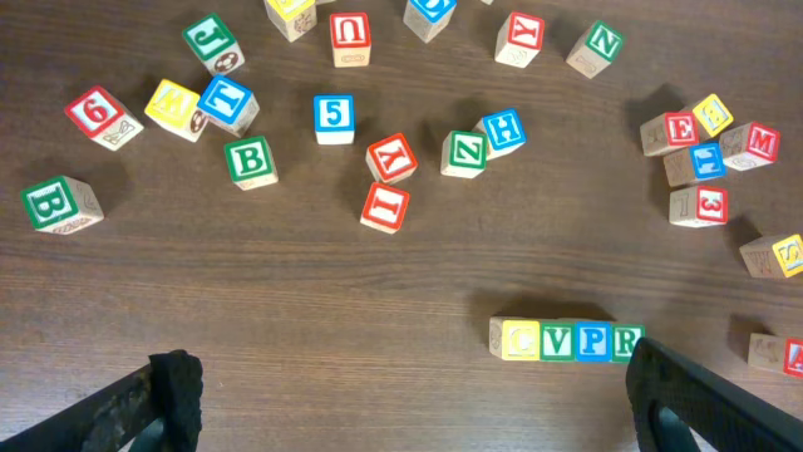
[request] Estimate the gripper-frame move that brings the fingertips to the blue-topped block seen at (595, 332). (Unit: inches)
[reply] right by 6.1, down by 5.7 and forward by 7.2
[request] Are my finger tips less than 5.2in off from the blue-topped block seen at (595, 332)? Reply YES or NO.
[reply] NO
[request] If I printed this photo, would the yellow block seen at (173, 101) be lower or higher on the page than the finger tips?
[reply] higher
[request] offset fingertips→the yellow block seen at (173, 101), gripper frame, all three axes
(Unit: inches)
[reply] left by 6.6, up by 0.9 and forward by 9.4
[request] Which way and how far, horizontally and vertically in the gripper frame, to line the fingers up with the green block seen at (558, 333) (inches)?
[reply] right by 4.9 and down by 5.6
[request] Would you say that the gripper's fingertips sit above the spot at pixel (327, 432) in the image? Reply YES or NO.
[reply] YES
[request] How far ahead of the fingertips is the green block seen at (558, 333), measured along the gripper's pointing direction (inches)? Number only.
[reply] 7.1
